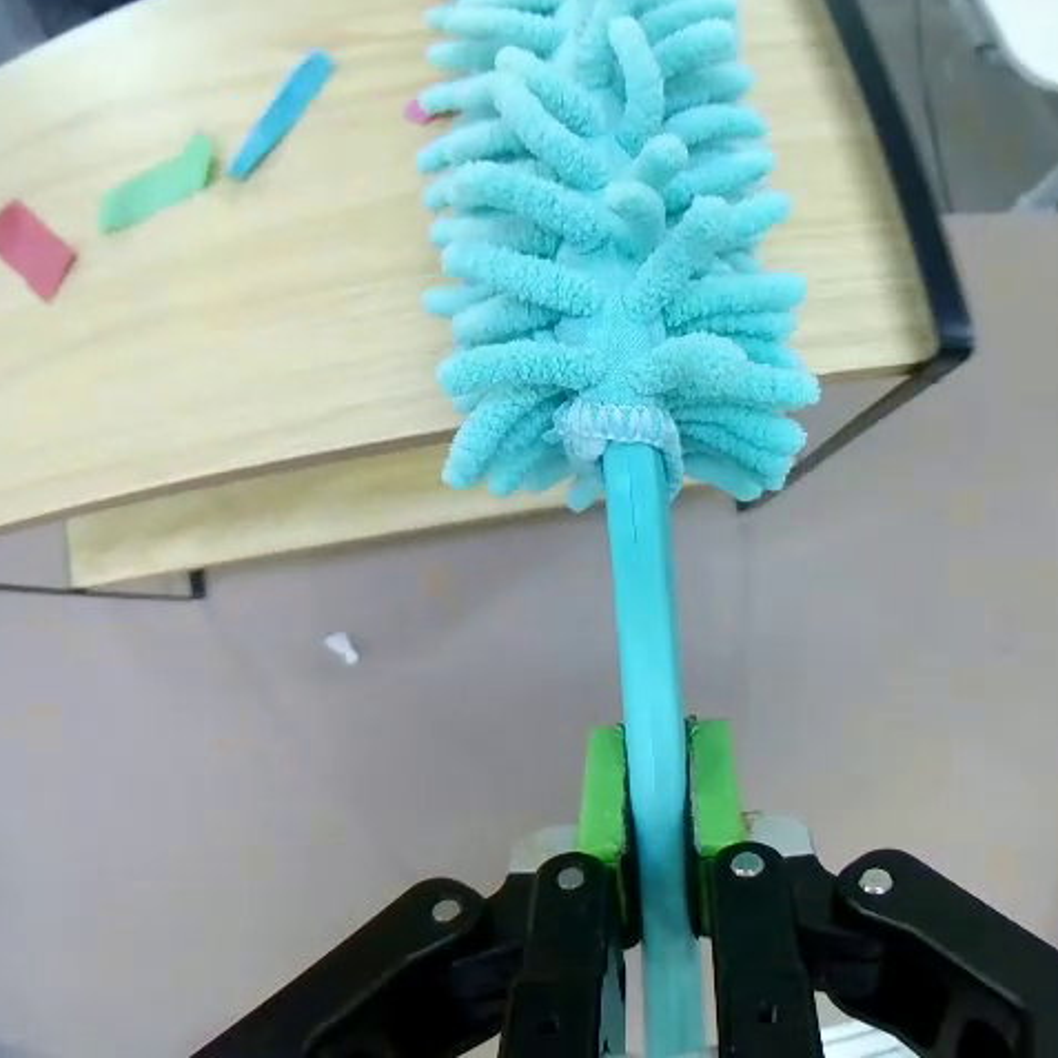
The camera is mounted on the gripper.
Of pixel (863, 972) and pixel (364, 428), pixel (863, 972) is higher.
